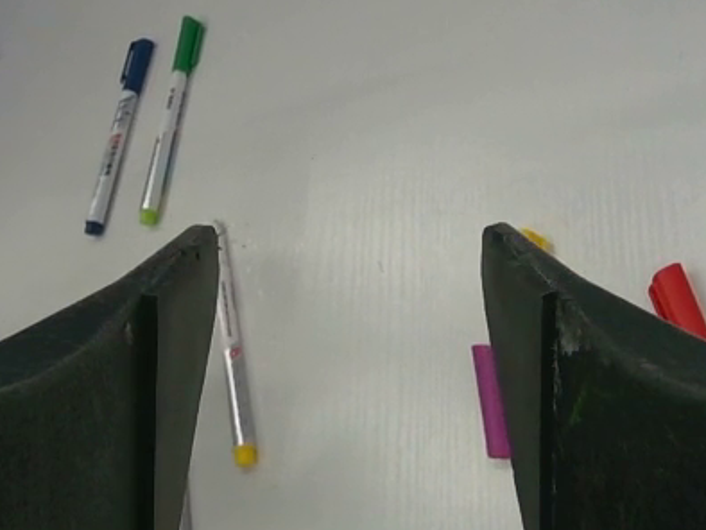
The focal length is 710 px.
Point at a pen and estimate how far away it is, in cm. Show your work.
Location: (137, 65)
Endpoints: (90, 233), (143, 40)
Apparent size = sqrt((143 - 90)^2 + (233 - 40)^2) = 200 px
Actual size ≈ 13.7 cm
Distance = focal length * actual size / apparent size = 710 * 13.7 / 200 = 48.6 cm
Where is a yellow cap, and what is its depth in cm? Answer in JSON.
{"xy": [244, 452], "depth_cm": 31.3}
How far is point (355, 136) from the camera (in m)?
0.361
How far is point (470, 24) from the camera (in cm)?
35.1
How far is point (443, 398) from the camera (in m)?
0.282
